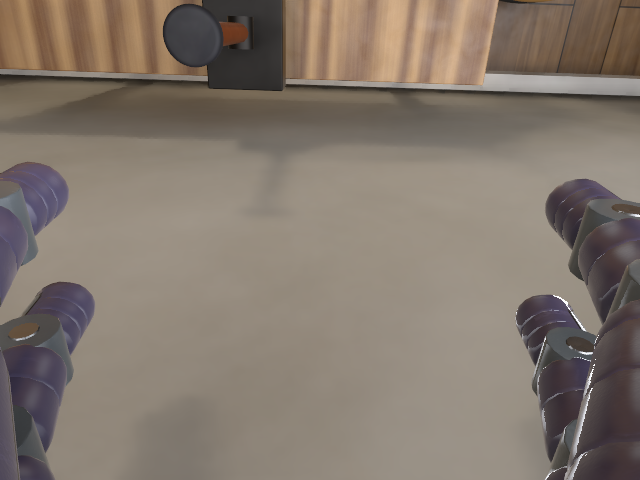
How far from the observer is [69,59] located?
0.628 m

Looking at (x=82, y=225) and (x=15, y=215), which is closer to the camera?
(x=15, y=215)

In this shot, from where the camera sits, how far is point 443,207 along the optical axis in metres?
0.471

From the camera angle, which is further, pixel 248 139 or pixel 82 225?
pixel 248 139

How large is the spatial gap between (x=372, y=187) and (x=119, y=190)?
0.286m

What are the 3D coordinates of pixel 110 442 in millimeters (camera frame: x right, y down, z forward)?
(-93, 90, 196)

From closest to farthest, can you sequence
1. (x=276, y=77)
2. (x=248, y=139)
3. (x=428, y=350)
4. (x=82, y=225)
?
(x=428, y=350), (x=82, y=225), (x=276, y=77), (x=248, y=139)

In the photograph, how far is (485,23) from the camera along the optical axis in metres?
0.609

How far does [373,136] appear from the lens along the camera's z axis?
0.770 metres

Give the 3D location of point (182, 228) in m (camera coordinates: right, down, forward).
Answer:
(-0.126, -0.010, 0.401)

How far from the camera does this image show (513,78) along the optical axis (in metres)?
1.330

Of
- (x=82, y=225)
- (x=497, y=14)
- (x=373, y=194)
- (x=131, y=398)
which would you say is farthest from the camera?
(x=497, y=14)

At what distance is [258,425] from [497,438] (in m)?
0.112

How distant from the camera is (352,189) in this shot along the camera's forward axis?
0.514m

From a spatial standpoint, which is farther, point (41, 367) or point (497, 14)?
point (497, 14)

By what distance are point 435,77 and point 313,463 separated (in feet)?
1.922

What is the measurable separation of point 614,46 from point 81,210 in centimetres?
163.4

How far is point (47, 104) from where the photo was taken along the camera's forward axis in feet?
3.109

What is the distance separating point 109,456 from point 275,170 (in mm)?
425

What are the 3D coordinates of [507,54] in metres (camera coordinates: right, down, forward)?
(0.603, -0.596, 1.412)

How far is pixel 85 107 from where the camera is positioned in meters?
0.930

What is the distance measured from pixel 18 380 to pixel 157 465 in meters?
0.095

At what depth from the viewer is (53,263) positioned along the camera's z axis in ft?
1.104
